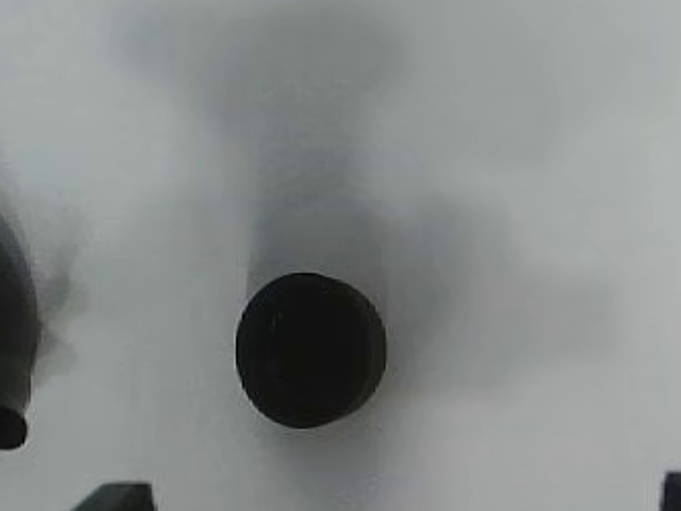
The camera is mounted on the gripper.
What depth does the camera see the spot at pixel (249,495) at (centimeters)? Depth: 36.7 centimeters.
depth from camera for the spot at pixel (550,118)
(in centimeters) Estimated at 33.3 centimeters.
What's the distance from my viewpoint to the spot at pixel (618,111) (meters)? 0.325 meters or so.
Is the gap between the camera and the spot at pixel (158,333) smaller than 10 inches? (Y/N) N
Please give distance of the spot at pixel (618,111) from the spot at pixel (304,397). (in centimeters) Somewhere around 13.8 centimeters.
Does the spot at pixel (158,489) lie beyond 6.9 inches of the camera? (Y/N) Y
